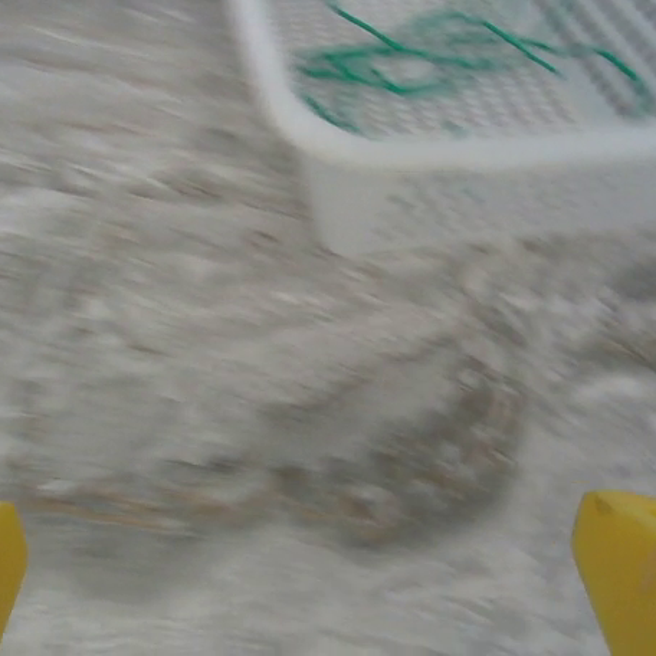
Q: What's the forward offset of the white basket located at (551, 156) from the fingertips along the tool axis, in centimetres?
A: 11.7 centimetres.
Q: Would you say the white basket is left or right of the gripper?
A: Right.
Q: how much up/down does the arm need to go, in the tool frame, to face the white basket straight on
Use centimetres.
A: 4.0 centimetres up.
